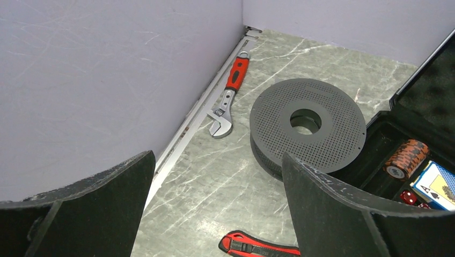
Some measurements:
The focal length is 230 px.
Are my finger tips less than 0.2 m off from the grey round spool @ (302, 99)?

No

